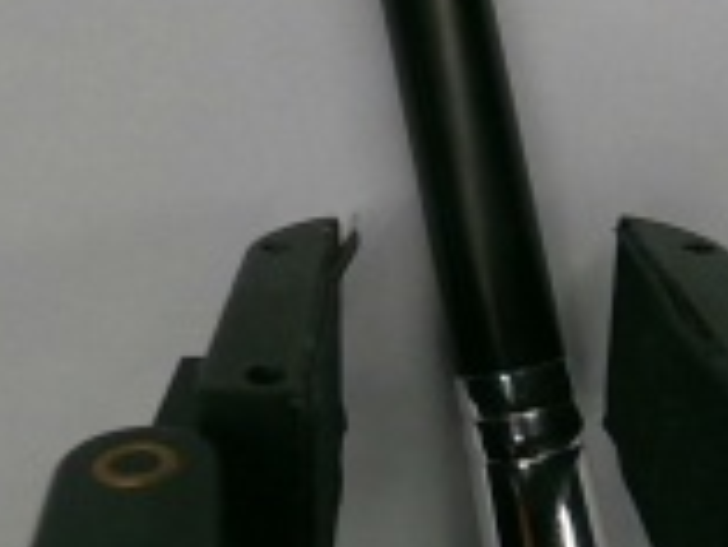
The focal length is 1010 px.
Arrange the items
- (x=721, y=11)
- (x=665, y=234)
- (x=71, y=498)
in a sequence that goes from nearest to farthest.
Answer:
(x=71, y=498), (x=665, y=234), (x=721, y=11)

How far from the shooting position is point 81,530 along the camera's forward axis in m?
0.062

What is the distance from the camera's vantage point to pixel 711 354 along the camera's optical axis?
73 mm

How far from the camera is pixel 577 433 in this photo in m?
0.101

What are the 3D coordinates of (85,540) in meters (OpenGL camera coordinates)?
(-0.017, -0.016, -0.062)

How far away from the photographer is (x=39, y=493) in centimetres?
11.5

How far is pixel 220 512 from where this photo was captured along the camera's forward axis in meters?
0.066

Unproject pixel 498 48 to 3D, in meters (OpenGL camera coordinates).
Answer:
(0.014, 0.024, -0.107)

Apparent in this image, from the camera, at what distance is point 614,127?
0.366 ft

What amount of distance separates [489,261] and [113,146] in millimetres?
44

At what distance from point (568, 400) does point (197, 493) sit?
4.6cm

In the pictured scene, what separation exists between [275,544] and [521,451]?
0.034m

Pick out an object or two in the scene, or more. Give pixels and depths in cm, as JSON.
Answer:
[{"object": "black-handled makeup brush", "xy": [461, 127], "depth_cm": 10.4}]

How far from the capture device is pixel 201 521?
64mm

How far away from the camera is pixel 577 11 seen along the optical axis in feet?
0.366

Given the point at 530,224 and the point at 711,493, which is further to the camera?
the point at 530,224

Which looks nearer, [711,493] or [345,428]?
[711,493]

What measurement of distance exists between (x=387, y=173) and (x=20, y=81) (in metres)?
0.043
